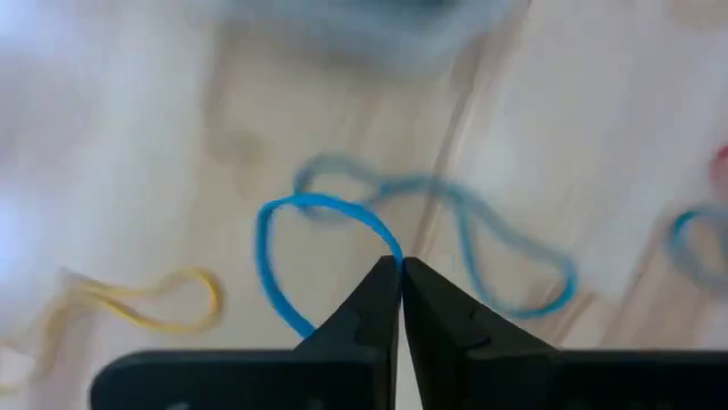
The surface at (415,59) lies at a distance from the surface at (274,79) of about 6.6 cm.
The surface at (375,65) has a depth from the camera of 16.8 cm.
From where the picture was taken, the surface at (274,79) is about 17.2 cm away.
